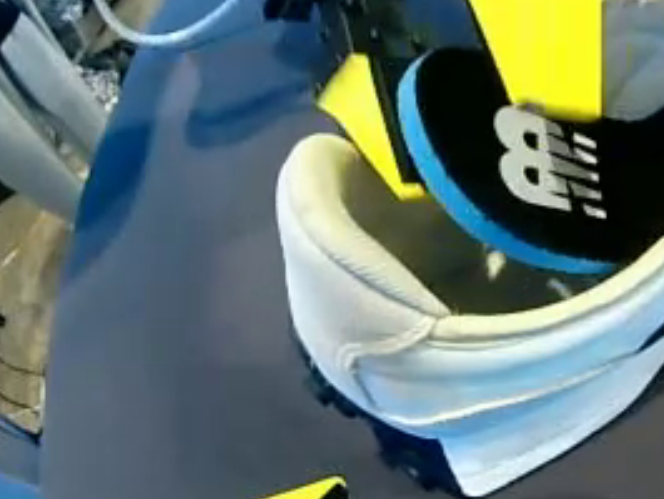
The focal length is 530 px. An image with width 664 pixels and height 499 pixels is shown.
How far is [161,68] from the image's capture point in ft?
1.51

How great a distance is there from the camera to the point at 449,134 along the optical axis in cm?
8.8

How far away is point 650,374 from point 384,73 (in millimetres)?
135

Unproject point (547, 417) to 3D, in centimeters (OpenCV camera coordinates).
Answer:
(6.5, 5.3, 14.8)

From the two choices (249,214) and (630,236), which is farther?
(249,214)

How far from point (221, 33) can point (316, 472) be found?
0.39 meters

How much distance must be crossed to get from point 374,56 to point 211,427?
0.18 m

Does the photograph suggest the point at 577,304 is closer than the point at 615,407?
Yes

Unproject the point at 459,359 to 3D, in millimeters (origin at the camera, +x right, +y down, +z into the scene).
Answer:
(27, 24, 111)

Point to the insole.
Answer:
(582, 169)

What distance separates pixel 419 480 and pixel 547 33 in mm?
159

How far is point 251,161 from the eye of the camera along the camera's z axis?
319 millimetres

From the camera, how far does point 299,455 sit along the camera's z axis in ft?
0.67

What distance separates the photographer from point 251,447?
21.6cm

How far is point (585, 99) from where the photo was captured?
77mm

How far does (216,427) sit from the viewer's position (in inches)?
9.00

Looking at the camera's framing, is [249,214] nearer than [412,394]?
No

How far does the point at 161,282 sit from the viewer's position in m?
0.29
